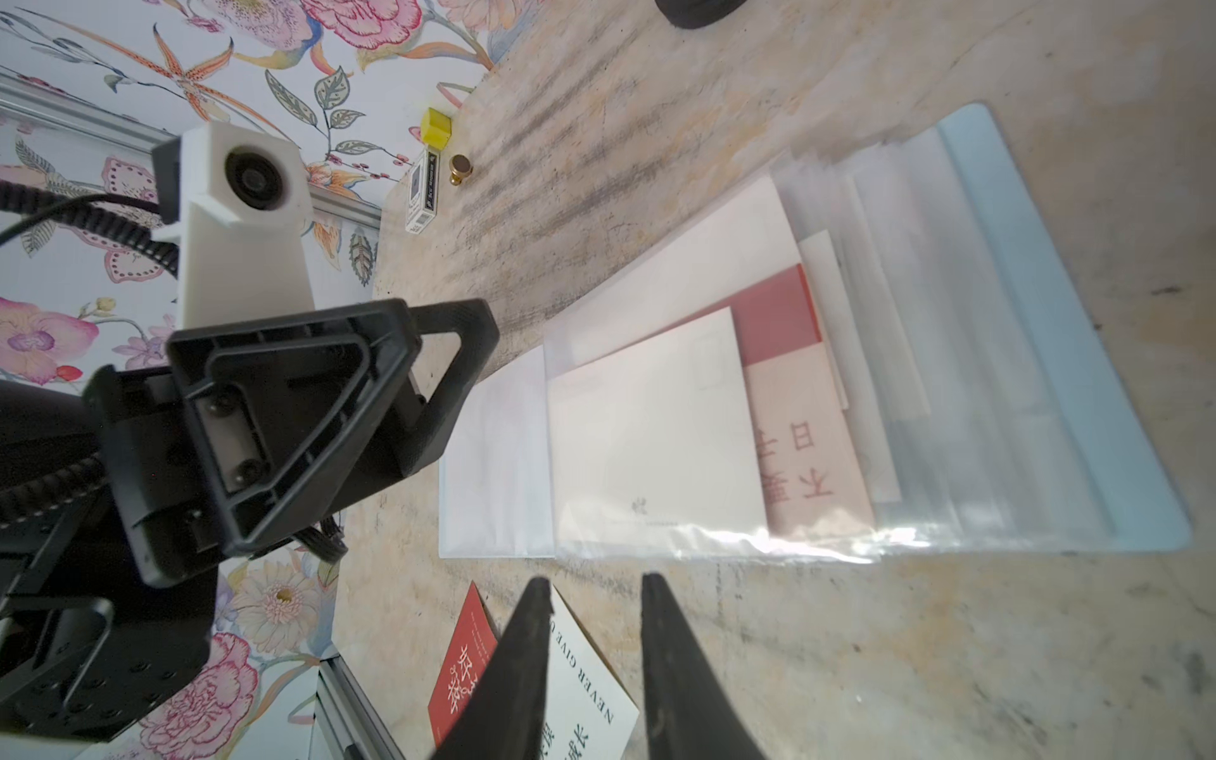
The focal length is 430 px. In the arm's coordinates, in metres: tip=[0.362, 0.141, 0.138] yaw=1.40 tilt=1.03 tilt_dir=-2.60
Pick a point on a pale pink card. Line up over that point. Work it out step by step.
Pale pink card: pixel (810, 461)
Going straight down, the gripper lands at: (784, 557)
Offset right in the image ≈ 0.014 m
Offset up in the image ≈ 0.032 m
Image right, in the arm's axes = (cos(yaw), sin(yaw)) = (cos(1.40), sin(1.40)) = (0.170, 0.985)
Image up, in the arm's axes = (-sin(yaw), cos(yaw)) = (-0.985, 0.170)
Move = offset right · image right + offset up · image up = 0.014 · (0.170, 0.985) + 0.032 · (-0.985, 0.170) = (-0.029, 0.019) m
New position = tip + move = (0.362, 0.141) + (-0.029, 0.019) = (0.333, 0.160) m
Distance to move = √((-0.029)² + 0.019²) = 0.035 m
Lined up before the move (within 0.02 m)? 0.035 ≥ 0.02, so no
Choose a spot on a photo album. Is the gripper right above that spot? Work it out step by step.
Photo album: pixel (1053, 329)
Going straight down, the gripper lands at: (784, 557)
Offset right in the image ≈ 0.081 m
Offset up in the image ≈ 0.071 m
Image right, in the arm's axes = (cos(yaw), sin(yaw)) = (cos(1.40), sin(1.40)) = (0.170, 0.985)
Image up, in the arm's axes = (-sin(yaw), cos(yaw)) = (-0.985, 0.170)
Move = offset right · image right + offset up · image up = 0.081 · (0.170, 0.985) + 0.071 · (-0.985, 0.170) = (-0.056, 0.092) m
New position = tip + move = (0.362, 0.141) + (-0.056, 0.092) = (0.306, 0.233) m
Distance to move = √((-0.056)² + 0.092²) = 0.108 m
Lined up (within 0.02 m)? 0.108 ≥ 0.02, so no
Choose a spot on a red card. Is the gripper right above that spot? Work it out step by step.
Red card: pixel (783, 315)
Going straight down, the gripper lands at: (784, 557)
Offset right in the image ≈ 0.010 m
Offset up in the image ≈ 0.085 m
Image right, in the arm's axes = (cos(yaw), sin(yaw)) = (cos(1.40), sin(1.40)) = (0.170, 0.985)
Image up, in the arm's axes = (-sin(yaw), cos(yaw)) = (-0.985, 0.170)
Move = offset right · image right + offset up · image up = 0.010 · (0.170, 0.985) + 0.085 · (-0.985, 0.170) = (-0.082, 0.024) m
New position = tip + move = (0.362, 0.141) + (-0.082, 0.024) = (0.280, 0.165) m
Distance to move = √((-0.082)² + 0.024²) = 0.085 m
Lined up (within 0.02 m)? 0.085 ≥ 0.02, so no
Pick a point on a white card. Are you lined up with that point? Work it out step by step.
White card: pixel (652, 427)
Going straight down, the gripper lands at: (784, 557)
Offset right in the image ≈ -0.061 m
Offset up in the image ≈ 0.049 m
Image right, in the arm's axes = (cos(yaw), sin(yaw)) = (cos(1.40), sin(1.40)) = (0.170, 0.985)
Image up, in the arm's axes = (-sin(yaw), cos(yaw)) = (-0.985, 0.170)
Move = offset right · image right + offset up · image up = -0.061 · (0.170, 0.985) + 0.049 · (-0.985, 0.170) = (-0.059, -0.052) m
New position = tip + move = (0.362, 0.141) + (-0.059, -0.052) = (0.303, 0.089) m
Distance to move = √((-0.059)² + (-0.052)²) = 0.079 m
Lined up (within 0.02 m)? 0.079 ≥ 0.02, so no
